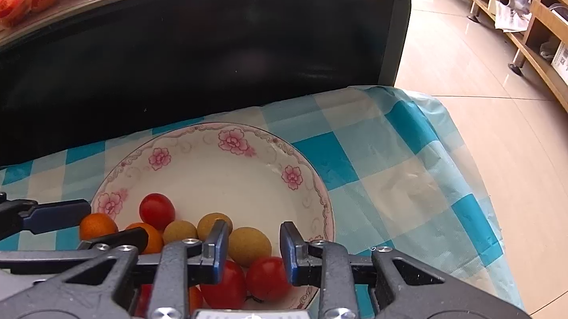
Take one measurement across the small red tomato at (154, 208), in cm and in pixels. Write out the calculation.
True size ≈ 2.6 cm
Endpoints: (143, 198), (169, 223)
Size in pixels = √((169 − 143)² + (223 − 198)²) = 36 px
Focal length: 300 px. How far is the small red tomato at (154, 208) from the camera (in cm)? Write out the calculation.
Distance from the camera = focal length × true size / size in pixels = 300 × 2.6 / 36 = 21.7 cm
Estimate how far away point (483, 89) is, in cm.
70.6
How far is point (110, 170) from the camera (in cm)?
27.1
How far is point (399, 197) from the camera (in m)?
0.214
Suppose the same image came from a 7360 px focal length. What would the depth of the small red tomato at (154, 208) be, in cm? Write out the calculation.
Distance from the camera = focal length × true size / size in pixels = 7360 × 2.6 / 36 = 531.6 cm
